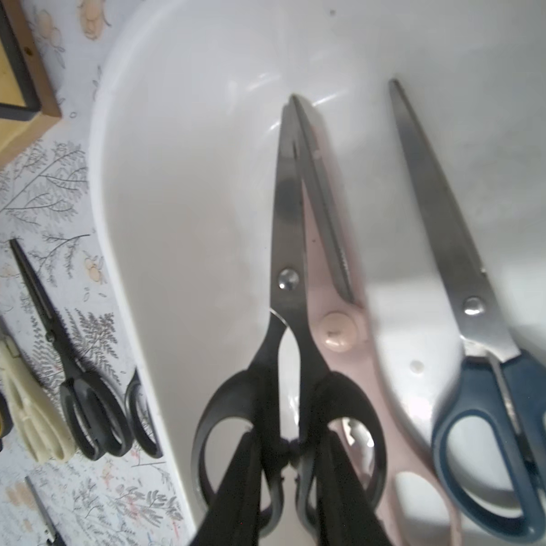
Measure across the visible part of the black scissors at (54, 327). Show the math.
Physical size ≈ 17.4 cm
Endpoints: (14, 239), (112, 455)
Size in pixels = √((112 - 14)² + (455 - 239)²) = 237 px
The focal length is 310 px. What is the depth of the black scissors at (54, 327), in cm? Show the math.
Depth = focal length · physical size / size in pixels = 310 · 17.4 / 237 = 22.8 cm
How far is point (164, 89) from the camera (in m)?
0.094
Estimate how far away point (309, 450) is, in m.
0.092
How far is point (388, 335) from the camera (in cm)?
13.2
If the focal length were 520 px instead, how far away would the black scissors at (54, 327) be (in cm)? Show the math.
Depth = focal length · physical size / size in pixels = 520 · 17.4 / 237 = 38.2 cm
